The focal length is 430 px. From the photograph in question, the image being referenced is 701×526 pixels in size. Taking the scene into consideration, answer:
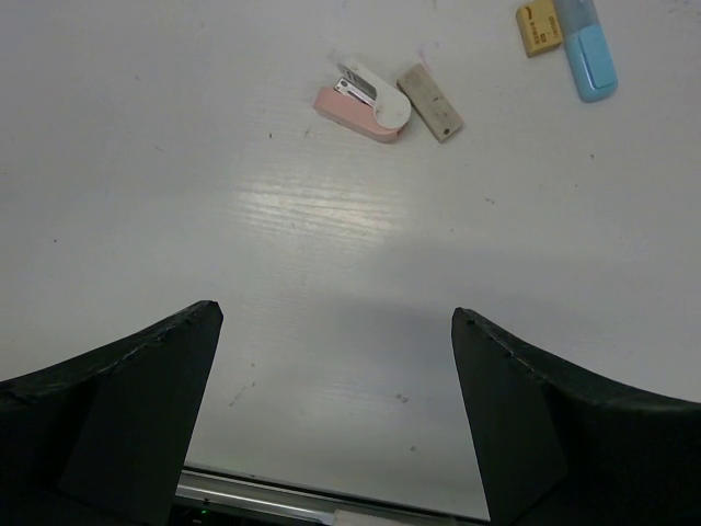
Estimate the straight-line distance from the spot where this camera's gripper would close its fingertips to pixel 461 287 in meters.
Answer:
0.19

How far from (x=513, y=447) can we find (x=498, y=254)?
23.5cm

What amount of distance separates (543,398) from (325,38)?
12.16 inches

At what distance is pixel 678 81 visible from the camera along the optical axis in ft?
0.96

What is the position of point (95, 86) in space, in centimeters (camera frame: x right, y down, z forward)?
(-19.9, -14.1, 33.3)

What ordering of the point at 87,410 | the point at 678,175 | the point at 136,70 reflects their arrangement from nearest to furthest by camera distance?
the point at 87,410 → the point at 678,175 → the point at 136,70

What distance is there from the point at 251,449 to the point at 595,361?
0.27 meters

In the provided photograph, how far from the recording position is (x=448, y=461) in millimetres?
325

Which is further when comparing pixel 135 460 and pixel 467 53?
pixel 467 53

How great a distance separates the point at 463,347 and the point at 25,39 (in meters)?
0.41

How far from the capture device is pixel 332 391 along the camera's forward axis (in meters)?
0.33

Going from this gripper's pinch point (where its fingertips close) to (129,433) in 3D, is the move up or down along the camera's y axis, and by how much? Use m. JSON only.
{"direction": "down", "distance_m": 0.019}

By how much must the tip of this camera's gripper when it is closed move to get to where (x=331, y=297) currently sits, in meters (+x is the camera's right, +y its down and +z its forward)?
(-0.008, 0.006, 0.176)

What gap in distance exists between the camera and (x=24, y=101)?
339 mm

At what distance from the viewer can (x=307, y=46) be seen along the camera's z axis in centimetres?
31.6

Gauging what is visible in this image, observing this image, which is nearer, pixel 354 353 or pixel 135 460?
pixel 135 460

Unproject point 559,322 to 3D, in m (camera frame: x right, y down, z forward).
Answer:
(0.152, 0.041, 0.311)

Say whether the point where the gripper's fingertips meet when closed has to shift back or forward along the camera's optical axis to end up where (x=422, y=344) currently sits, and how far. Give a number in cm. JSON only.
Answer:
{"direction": "forward", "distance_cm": 17.2}

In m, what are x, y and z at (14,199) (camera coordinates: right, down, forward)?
(-0.272, -0.054, 0.345)

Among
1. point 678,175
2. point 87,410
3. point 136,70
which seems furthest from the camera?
point 136,70

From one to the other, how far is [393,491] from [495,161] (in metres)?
0.26

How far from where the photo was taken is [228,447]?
341mm

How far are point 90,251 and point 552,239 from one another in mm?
355

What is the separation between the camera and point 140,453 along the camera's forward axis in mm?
97

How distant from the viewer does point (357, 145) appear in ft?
1.04

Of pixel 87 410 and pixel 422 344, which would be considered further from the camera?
pixel 422 344

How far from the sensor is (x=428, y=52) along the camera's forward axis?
0.31 m
